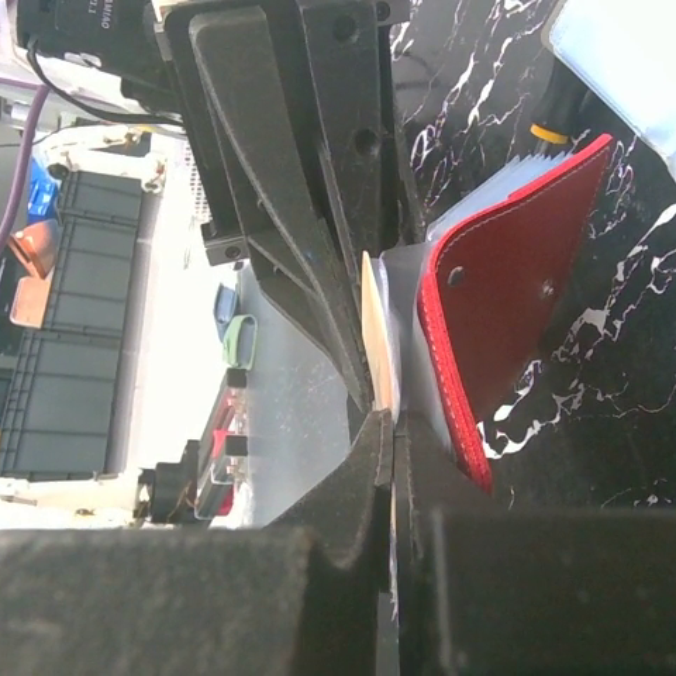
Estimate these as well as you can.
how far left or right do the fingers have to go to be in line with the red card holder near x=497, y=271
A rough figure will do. About 4 cm to the right, I think.
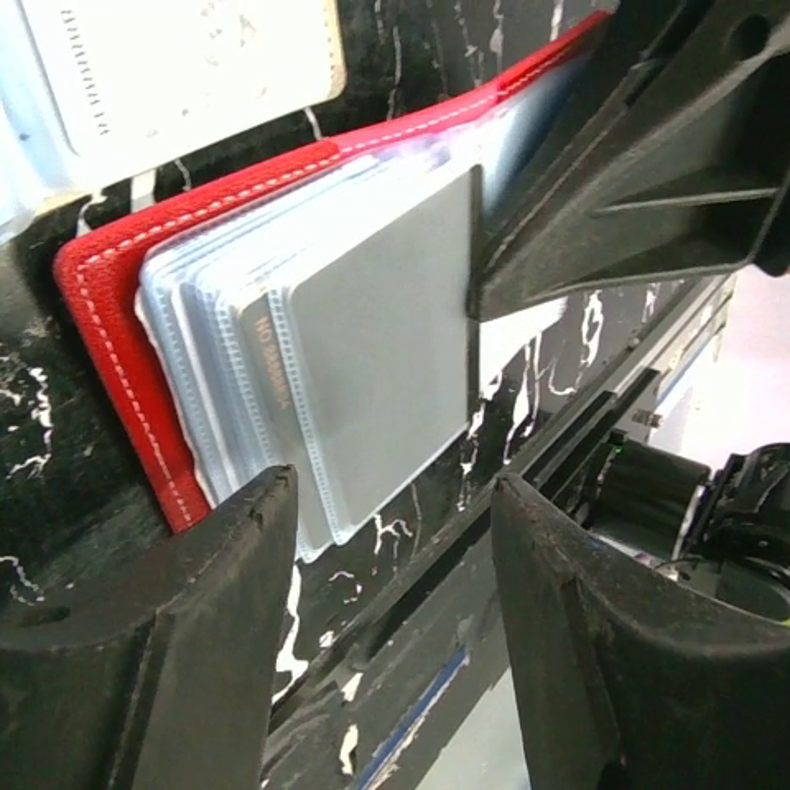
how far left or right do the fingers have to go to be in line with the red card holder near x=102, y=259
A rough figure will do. About 5 cm to the left, I think.
